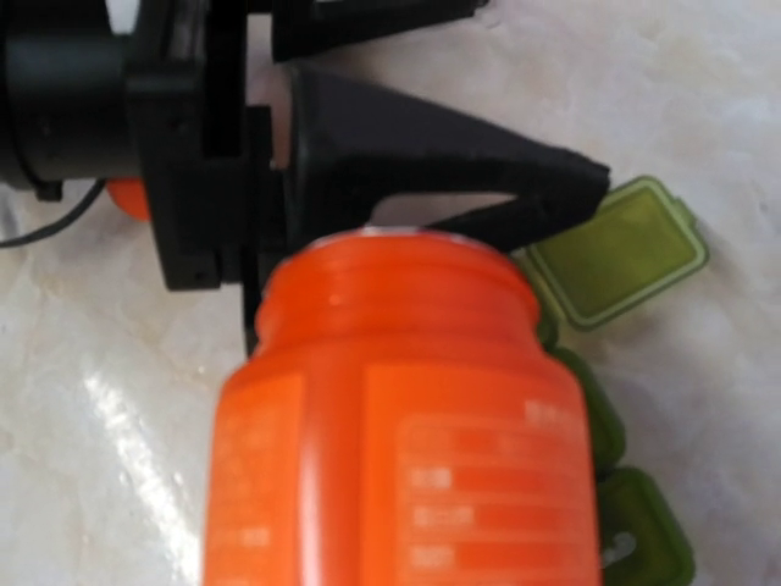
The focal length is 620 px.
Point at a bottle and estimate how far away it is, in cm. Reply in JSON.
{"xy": [403, 432], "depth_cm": 5.9}
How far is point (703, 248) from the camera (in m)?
0.142
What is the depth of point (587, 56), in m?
0.194
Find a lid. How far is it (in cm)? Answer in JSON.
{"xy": [598, 269], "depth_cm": 14.5}
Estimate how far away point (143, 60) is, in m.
0.099
